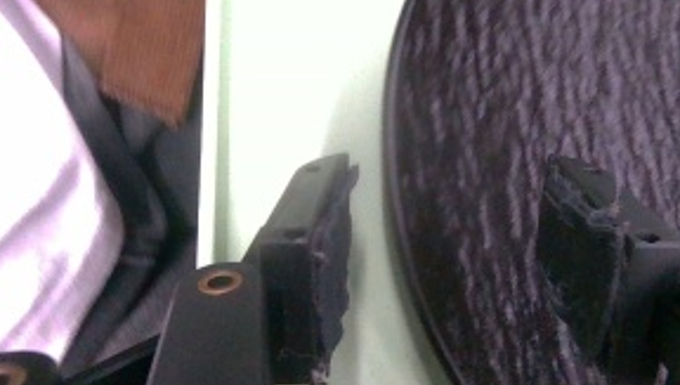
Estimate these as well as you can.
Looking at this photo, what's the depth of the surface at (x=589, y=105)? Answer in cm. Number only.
15.0
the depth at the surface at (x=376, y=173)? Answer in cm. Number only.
13.1
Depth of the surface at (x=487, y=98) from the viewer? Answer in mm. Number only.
141
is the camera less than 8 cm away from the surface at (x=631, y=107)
No.
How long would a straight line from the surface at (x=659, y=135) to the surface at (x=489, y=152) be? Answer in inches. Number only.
2.5
